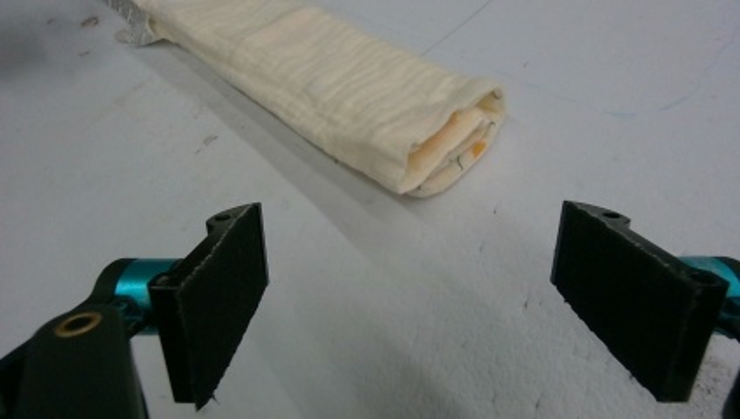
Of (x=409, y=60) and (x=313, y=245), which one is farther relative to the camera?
(x=409, y=60)

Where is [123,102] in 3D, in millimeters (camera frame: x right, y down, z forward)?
(-171, -74, 261)

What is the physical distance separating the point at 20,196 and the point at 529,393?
0.288m

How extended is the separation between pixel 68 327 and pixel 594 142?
0.197m

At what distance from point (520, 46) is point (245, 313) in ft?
0.702

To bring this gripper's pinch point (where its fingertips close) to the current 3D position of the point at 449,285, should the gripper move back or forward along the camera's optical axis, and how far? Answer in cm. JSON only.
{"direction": "forward", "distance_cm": 3.7}

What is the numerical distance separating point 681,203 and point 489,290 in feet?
0.283

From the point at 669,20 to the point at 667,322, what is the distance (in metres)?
0.224

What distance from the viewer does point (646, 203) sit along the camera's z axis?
0.154 m

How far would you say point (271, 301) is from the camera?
158mm

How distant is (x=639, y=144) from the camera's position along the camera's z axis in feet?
0.557

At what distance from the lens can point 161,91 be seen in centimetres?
26.0

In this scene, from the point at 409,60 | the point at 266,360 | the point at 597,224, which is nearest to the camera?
the point at 597,224

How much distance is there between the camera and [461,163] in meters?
0.175

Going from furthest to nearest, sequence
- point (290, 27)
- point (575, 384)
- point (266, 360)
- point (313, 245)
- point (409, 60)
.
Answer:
point (290, 27) → point (409, 60) → point (313, 245) → point (266, 360) → point (575, 384)

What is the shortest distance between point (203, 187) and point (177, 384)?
5.93 inches

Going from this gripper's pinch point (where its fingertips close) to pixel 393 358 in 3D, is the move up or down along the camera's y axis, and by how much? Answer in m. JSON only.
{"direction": "down", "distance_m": 0.048}

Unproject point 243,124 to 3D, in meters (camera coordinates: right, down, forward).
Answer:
(-0.075, -0.050, 0.224)

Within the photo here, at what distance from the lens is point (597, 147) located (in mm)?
173

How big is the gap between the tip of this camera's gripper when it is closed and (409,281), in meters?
0.047

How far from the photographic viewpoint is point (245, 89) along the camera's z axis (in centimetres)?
21.0

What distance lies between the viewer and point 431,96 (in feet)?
0.578

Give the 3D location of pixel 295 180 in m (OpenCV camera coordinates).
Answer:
(-0.037, -0.014, 0.193)

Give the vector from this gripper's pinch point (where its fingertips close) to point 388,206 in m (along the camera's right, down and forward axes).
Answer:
(0.000, -0.008, 0.062)

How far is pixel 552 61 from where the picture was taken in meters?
0.209

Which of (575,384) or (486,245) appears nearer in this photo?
(575,384)
